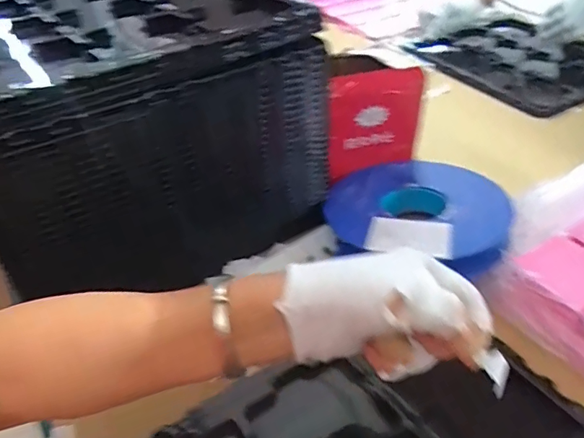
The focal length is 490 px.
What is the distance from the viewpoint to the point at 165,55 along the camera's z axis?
0.400 meters

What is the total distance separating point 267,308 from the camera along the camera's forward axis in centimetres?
28.3

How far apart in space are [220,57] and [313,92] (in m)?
0.106

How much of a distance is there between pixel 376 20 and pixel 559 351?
36.60 inches

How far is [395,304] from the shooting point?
0.265 meters

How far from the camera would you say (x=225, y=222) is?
561 millimetres

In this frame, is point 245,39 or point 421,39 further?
point 421,39

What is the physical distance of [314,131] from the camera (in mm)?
513

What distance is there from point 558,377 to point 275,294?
0.313 meters

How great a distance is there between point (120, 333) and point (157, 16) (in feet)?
1.170

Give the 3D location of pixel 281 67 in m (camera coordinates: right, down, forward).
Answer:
(-0.009, -0.137, 0.439)

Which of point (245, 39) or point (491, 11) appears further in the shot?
point (491, 11)

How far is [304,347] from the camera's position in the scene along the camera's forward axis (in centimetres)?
29.5

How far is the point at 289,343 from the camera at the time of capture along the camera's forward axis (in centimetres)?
29.3

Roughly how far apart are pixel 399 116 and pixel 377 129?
31 millimetres

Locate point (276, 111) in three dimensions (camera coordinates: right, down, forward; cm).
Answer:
(-1.5, -10.3, 46.7)

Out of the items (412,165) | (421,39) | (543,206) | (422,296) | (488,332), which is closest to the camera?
(422,296)

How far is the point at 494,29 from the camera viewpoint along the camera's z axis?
1.056 meters

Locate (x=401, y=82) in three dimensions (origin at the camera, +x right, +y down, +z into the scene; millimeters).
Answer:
(129, -161, 577)

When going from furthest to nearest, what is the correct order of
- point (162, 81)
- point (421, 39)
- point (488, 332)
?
point (421, 39)
point (162, 81)
point (488, 332)

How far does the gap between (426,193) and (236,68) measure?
27.2cm

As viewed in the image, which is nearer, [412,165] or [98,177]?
[98,177]

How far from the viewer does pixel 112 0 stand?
0.557 metres
